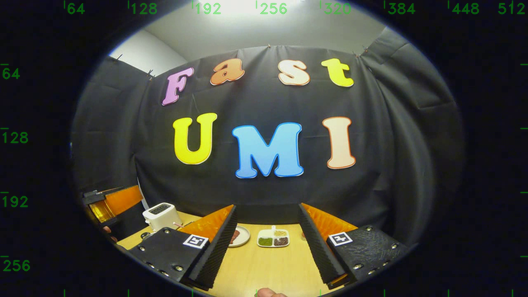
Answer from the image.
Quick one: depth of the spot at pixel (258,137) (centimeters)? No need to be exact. Estimated at 64 cm.
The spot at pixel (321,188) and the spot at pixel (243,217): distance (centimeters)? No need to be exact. I get 48 cm.
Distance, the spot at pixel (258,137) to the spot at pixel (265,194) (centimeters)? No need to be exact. Roughly 33 cm in a straight line.
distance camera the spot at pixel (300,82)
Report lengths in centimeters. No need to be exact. The camera is 62 cm from the spot at pixel (300,82).
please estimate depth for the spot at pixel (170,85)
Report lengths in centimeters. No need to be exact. It's 69 cm away.
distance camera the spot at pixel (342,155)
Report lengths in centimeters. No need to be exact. Roughly 61 cm from the viewpoint.
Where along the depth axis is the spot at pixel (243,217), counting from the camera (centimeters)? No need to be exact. Estimated at 68 cm.
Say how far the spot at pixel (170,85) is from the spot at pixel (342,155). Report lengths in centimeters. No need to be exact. 127 cm
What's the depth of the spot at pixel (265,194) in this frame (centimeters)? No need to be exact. Approximately 66 cm.
